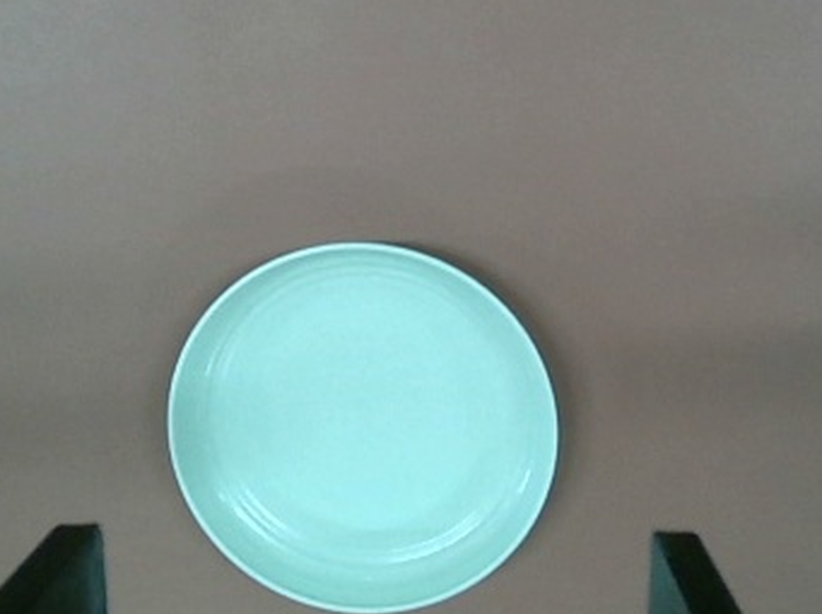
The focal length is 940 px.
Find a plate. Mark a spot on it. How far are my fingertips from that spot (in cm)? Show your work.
Where the fingertips would meet: pixel (385, 552), depth ≈ 16.4 cm
Plate: pixel (362, 424), depth ≈ 49.1 cm
Ahead = object depth - fingertip depth = 49.1 - 16.4 = 32.7 cm
Right of the fingertips ≈ -3.4 cm
Down from the fingertips ≈ 5.2 cm
Distance = √(ahead² + right² + down²) = √(32.7² + (-3.4)² + 5.2²) = 33.3 cm
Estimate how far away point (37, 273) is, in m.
0.493
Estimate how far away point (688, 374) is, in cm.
47.8
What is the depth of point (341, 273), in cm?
47.5
